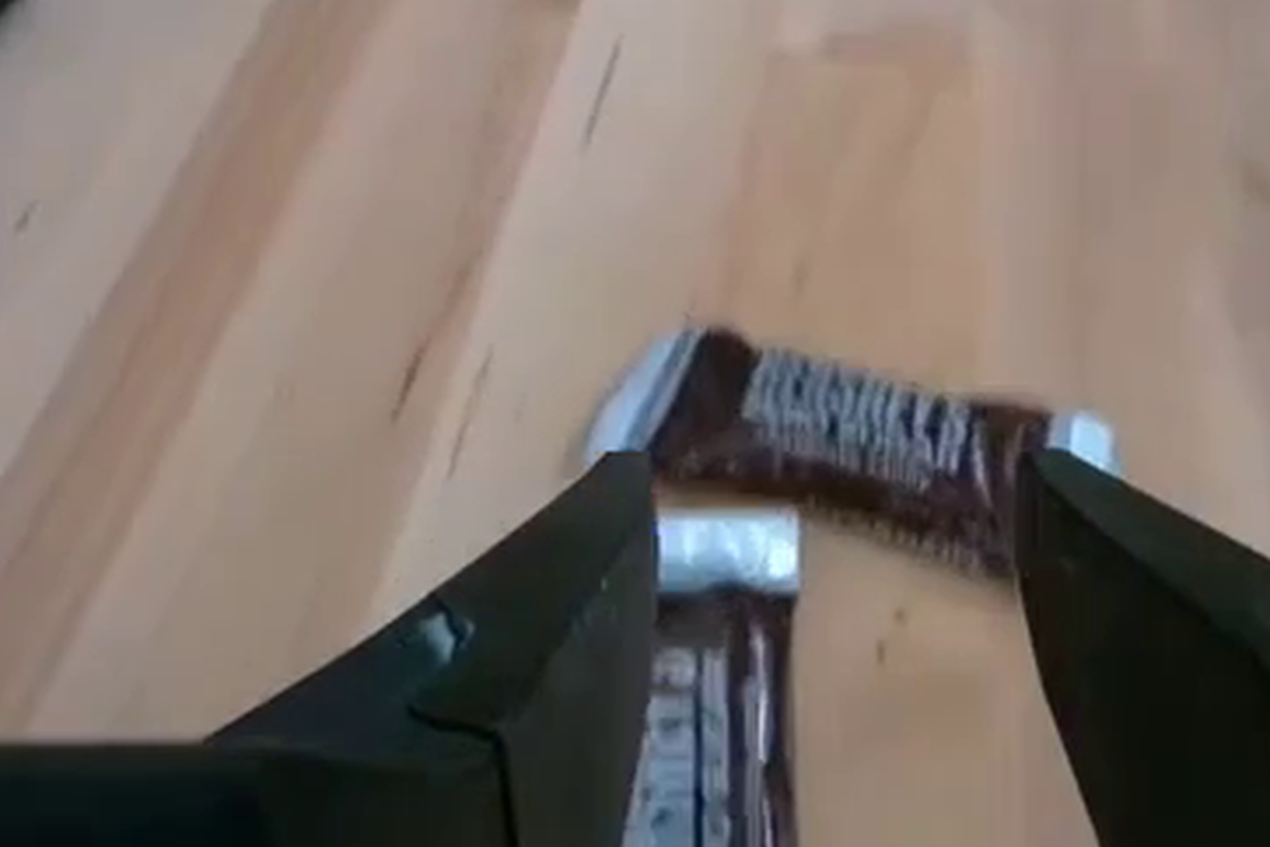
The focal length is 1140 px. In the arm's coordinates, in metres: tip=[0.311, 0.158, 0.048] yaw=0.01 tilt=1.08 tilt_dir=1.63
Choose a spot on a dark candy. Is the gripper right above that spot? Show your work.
Dark candy: at (697, 750)
Going straight down, the gripper lands at: (874, 743)
Error right in the image ~ -0.022 m
Error up in the image ~ -0.003 m
Image right, in the arm's axes = (cos(yaw), sin(yaw)) = (cos(0.01), sin(0.01)) = (1.000, 0.010)
Image up, in the arm's axes = (-sin(yaw), cos(yaw)) = (-0.010, 1.000)
Move = error right * image right + error up * image up = -0.022 * (1.000, 0.010) + (-0.003) * (-0.010, 1.000) = (-0.022, -0.003) m
New position = tip + move = (0.311, 0.158) + (-0.022, -0.003) = (0.289, 0.155) m
Length of the move = sqrt((-0.022)**2 + (-0.003)**2) = 0.022 m
Lined up (within 0.02 m)? 0.022 >= 0.02, so no
